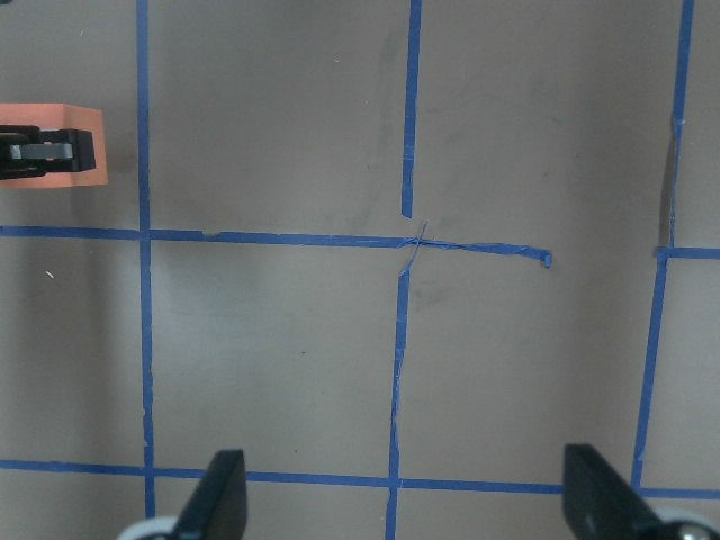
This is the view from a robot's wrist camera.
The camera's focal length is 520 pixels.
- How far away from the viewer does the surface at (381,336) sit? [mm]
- 499 millimeters
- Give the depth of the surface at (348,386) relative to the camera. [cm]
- 50.6 centimeters
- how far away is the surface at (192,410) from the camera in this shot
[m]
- 0.512 meters
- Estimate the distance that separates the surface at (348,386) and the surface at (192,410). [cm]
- 15.5 centimeters
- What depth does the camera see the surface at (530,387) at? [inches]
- 19.7 inches
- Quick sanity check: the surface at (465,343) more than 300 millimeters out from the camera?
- Yes
